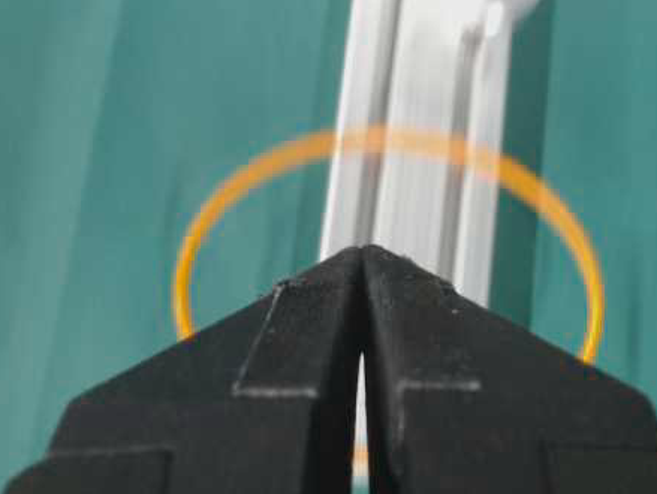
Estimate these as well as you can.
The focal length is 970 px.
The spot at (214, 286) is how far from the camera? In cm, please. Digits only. 35.9
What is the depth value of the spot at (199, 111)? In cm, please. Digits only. 36.4
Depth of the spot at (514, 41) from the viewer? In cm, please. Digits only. 37.5
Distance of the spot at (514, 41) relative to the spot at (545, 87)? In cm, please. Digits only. 2.2
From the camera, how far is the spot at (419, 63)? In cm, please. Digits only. 34.1
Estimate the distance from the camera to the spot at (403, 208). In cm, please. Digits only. 33.8
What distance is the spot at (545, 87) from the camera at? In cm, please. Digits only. 37.5
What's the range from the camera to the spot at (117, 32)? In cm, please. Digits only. 36.5
